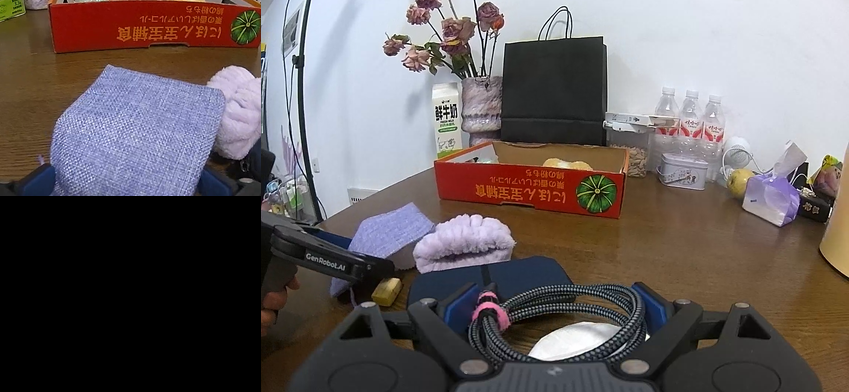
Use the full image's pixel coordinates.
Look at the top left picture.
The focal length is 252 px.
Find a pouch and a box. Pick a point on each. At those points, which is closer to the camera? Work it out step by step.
Pouch: pixel (138, 137), depth ≈ 14.3 cm
Box: pixel (155, 26), depth ≈ 32.2 cm
Comparison: 14.3 < 32.2
Answer: pouch
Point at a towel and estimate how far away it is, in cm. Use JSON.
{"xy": [246, 110], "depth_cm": 16.9}
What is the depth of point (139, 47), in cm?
34.1
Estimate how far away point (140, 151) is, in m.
0.138
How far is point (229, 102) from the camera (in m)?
0.174
